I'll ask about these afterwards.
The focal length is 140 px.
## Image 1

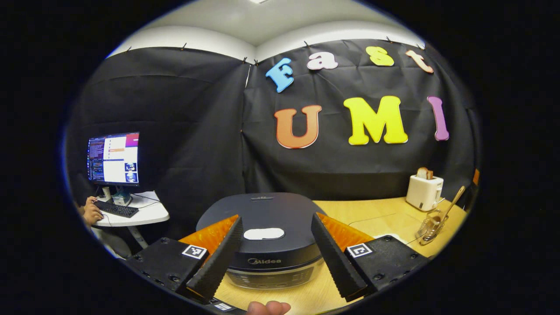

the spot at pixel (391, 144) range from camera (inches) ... 21
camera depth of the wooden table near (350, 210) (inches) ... 22
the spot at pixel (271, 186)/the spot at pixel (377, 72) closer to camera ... spot at pixel (377, 72)
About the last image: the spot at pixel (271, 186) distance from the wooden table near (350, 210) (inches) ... 21
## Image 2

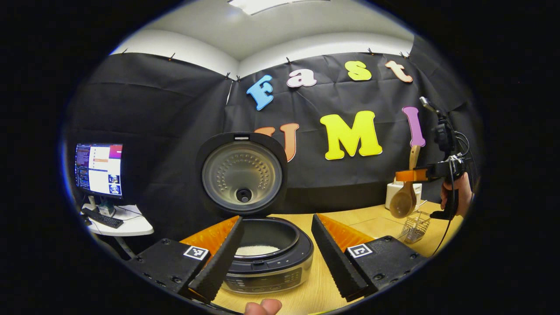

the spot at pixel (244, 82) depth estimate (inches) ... 40
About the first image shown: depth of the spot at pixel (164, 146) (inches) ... 25
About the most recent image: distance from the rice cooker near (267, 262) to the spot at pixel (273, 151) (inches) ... 10
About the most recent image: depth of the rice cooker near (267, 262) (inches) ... 6
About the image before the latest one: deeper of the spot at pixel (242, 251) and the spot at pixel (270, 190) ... spot at pixel (270, 190)
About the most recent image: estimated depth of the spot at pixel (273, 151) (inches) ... 12
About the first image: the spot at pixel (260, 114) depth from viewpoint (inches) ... 37
